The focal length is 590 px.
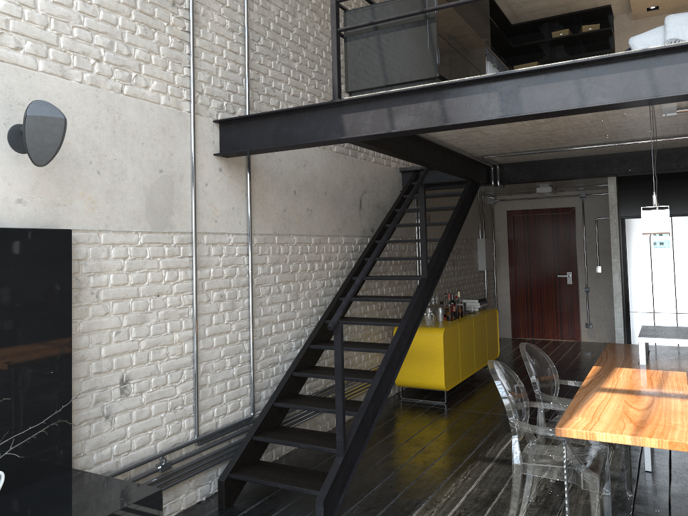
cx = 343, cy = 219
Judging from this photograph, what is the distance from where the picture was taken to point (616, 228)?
6.75 meters

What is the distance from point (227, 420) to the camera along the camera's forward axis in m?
4.07

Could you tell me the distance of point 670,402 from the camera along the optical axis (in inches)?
124

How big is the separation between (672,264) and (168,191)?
5594 mm

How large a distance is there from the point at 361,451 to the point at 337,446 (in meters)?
0.29

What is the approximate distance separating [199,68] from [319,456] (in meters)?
3.01

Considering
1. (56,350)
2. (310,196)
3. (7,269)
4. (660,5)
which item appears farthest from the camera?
(660,5)

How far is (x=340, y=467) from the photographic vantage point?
3.57m

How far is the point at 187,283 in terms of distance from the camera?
380 centimetres

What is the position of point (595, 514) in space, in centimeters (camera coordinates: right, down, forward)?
(120, 140, 283)

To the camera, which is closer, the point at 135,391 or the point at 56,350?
the point at 56,350

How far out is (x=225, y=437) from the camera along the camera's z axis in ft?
13.2

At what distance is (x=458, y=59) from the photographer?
376 centimetres

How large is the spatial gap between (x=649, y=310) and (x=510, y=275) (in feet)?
12.2

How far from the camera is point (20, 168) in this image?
9.34 feet

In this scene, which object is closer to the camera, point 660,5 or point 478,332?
point 478,332

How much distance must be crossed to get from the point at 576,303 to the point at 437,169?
5832 millimetres

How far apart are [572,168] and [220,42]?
3768 mm

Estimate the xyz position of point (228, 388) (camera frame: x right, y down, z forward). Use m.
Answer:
(-0.80, 1.17, 4.09)

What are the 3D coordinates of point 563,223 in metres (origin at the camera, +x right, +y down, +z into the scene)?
(3.69, 0.07, 10.01)

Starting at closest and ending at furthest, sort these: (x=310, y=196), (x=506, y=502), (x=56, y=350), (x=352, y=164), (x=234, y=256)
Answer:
1. (x=56, y=350)
2. (x=506, y=502)
3. (x=234, y=256)
4. (x=310, y=196)
5. (x=352, y=164)

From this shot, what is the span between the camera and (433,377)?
603cm

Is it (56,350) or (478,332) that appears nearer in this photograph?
(56,350)
